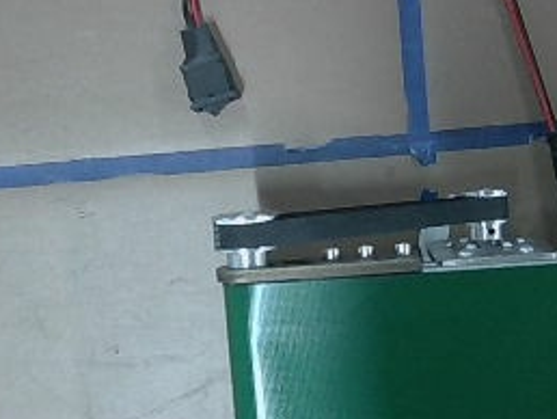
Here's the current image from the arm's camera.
- camera range to pixel (517, 165): 18.0 inches
- depth order pixel (372, 350) vs pixel (22, 232) - farther: Pixel (22, 232)
- pixel (273, 68) distance to camera: 18.1 inches
- measured depth of pixel (450, 340): 15.4 inches
- d(pixel (372, 350), pixel (517, 165)): 4.8 inches
